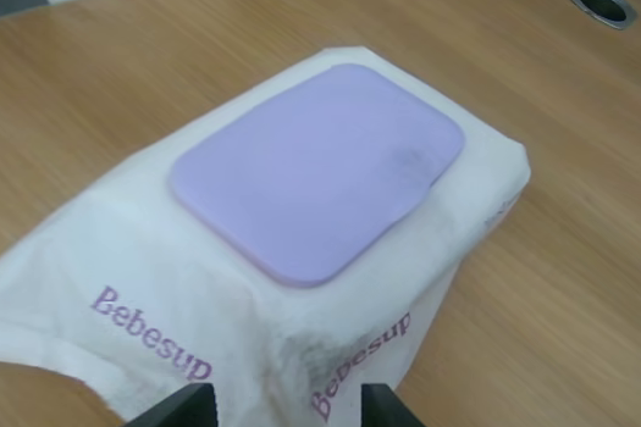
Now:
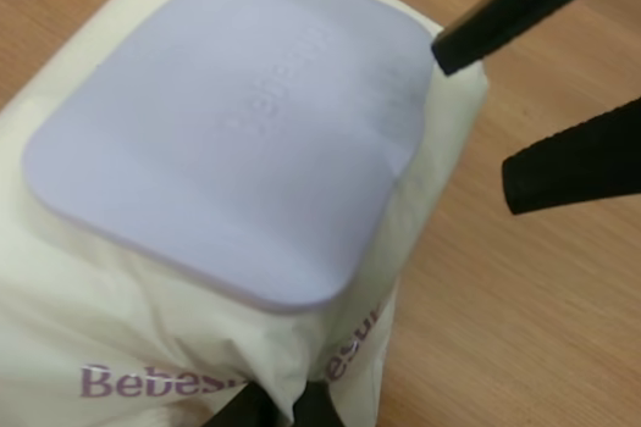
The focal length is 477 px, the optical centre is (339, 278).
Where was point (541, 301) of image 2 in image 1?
[574, 364]
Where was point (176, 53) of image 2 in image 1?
[316, 146]
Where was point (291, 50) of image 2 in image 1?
[393, 151]
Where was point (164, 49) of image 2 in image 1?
[308, 143]
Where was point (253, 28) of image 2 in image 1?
[369, 133]
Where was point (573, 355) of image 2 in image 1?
[596, 414]
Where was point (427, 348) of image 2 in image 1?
[468, 384]
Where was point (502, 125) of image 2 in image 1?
[564, 207]
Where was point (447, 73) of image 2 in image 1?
moved
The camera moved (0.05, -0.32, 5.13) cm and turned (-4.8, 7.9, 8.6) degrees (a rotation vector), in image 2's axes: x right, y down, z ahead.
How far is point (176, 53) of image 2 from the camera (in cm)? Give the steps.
Same point in image 1: (316, 146)
Lens distortion: small
With the camera's turn undone = (316, 146) rotated by (4.8, -7.9, -8.6) degrees = (224, 109)
Parallax in y = 109 - 53 = 56 px
Pixels from centre = 109 - 278 = -169 px
Depth = (focal length * move down - pixels from centre * move ahead) / parallax = (477 * (-0.32) - (-169) * 5.13) / 56 = (-152.64 - (-866.97)) / 56 = 714.33 / 56 = 12.8 cm
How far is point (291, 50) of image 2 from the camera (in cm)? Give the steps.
Same point in image 1: (393, 151)
Lens distortion: small
With the camera's turn undone = (393, 151) rotated by (4.8, -7.9, -8.6) degrees = (305, 106)
Parallax in y = 106 - 50 = 56 px
Pixels from centre = 106 - 278 = -172 px
Depth = (focal length * move down - pixels from centre * move ahead) / parallax = (477 * (-0.32) - (-172) * 5.13) / 56 = (-152.64 - (-882.36)) / 56 = 729.72 / 56 = 13.0 cm
